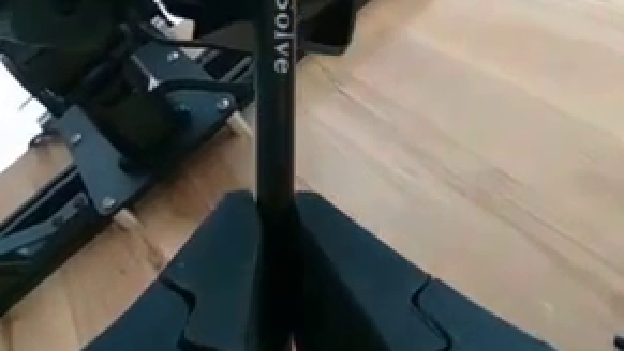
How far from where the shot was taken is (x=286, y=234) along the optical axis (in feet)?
0.322

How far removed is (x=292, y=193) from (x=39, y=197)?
1.569 ft

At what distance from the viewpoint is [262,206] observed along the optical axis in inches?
3.84

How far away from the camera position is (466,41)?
1.478 feet

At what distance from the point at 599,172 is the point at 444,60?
131 mm

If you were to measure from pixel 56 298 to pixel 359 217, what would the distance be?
226mm

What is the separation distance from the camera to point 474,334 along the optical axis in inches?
2.67

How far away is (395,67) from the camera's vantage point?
1.532 ft

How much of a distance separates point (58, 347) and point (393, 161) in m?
0.244

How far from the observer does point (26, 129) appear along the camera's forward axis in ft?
2.144

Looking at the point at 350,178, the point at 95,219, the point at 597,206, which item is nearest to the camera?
the point at 597,206

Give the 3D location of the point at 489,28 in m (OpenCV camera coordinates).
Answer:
(0.111, -0.093, 0.450)

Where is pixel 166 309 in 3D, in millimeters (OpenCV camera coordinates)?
(-14, 13, 68)

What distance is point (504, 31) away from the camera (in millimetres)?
442

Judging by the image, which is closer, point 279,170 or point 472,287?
point 279,170

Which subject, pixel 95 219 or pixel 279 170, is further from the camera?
pixel 95 219

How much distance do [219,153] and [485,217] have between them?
20.2cm

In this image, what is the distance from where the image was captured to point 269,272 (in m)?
0.097

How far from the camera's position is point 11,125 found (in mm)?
675

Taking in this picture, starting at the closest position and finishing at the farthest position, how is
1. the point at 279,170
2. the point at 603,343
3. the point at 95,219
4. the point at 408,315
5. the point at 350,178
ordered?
the point at 408,315 → the point at 279,170 → the point at 603,343 → the point at 350,178 → the point at 95,219

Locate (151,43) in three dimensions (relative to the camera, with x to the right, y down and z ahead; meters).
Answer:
(-0.131, -0.107, 0.548)

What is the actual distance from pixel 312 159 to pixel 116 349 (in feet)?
1.283

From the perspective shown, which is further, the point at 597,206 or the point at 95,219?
the point at 95,219
